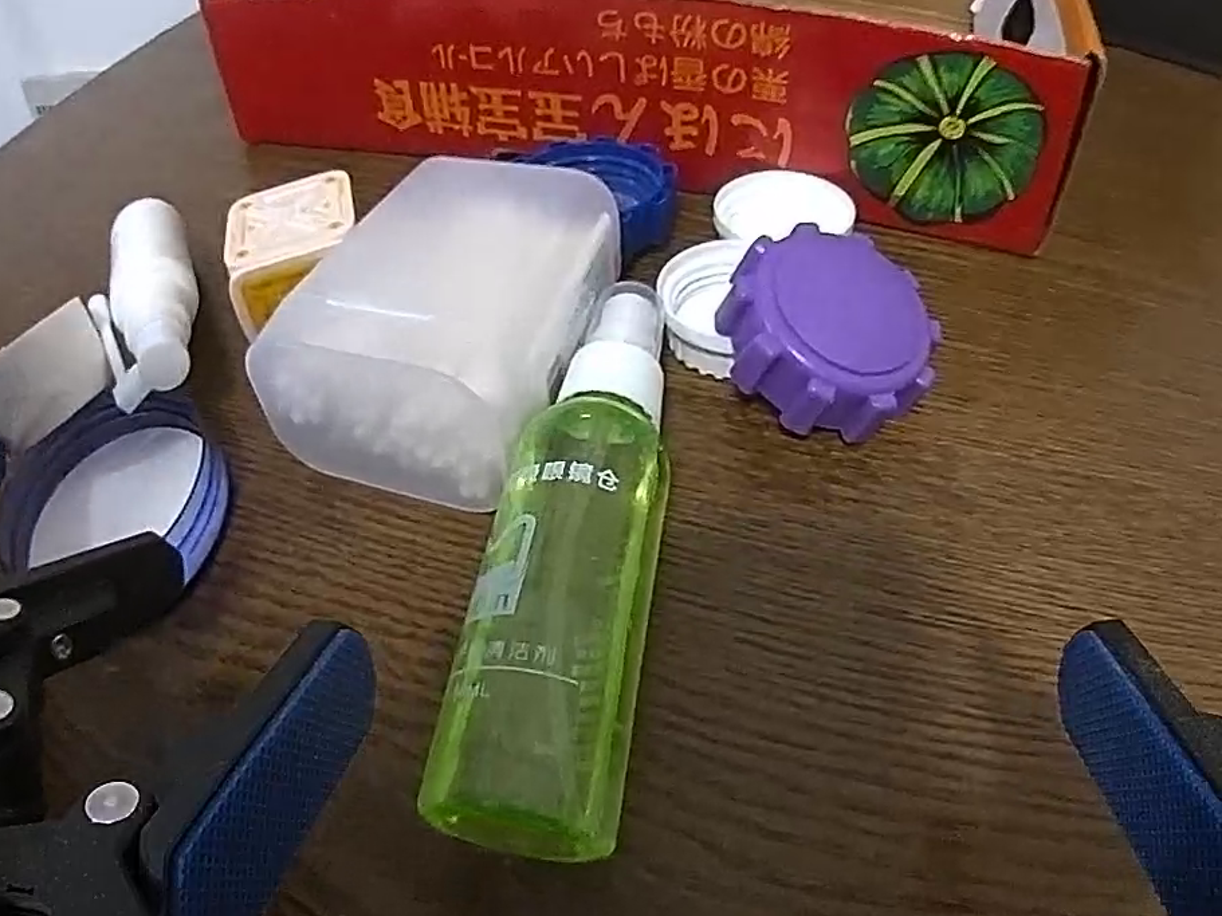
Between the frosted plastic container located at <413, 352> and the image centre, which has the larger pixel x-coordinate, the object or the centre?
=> The centre
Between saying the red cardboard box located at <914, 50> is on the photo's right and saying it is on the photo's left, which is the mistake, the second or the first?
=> The second
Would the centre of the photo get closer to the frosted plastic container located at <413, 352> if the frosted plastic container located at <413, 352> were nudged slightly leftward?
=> No
